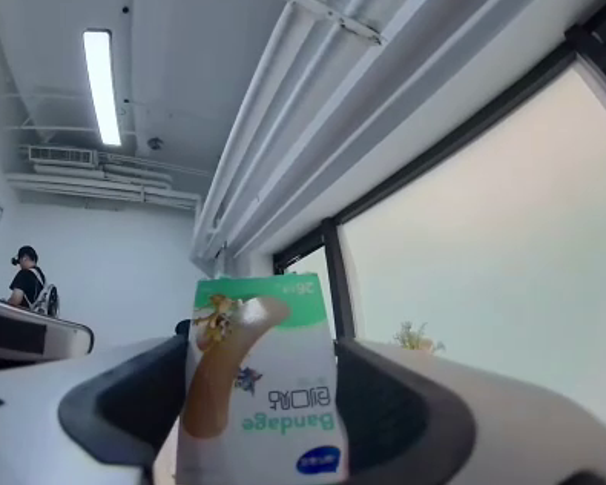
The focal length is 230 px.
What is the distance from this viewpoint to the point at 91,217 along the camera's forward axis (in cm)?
233.8

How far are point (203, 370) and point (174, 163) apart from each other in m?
3.377

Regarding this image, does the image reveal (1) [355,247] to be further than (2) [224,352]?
Yes

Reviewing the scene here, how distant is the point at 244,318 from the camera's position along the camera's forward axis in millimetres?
102

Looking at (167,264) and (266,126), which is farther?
(167,264)

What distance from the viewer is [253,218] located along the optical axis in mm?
2081

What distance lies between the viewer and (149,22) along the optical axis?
1.126 meters

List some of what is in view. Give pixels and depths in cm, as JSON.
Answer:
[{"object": "package", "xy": [261, 398], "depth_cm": 8.8}]

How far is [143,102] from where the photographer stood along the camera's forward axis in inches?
71.57

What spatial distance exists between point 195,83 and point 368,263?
224.4cm

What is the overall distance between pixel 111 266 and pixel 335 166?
2.916 meters

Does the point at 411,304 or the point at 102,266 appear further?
the point at 102,266

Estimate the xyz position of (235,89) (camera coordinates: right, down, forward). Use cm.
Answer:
(-63.8, -155.0, 199.0)

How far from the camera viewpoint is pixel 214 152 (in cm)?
277.2

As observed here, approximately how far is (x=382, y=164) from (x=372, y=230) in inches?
17.47

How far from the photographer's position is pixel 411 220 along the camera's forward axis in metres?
1.203

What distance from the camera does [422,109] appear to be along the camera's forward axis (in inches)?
31.23

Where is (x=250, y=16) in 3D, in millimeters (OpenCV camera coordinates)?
(-340, -1816, 1346)
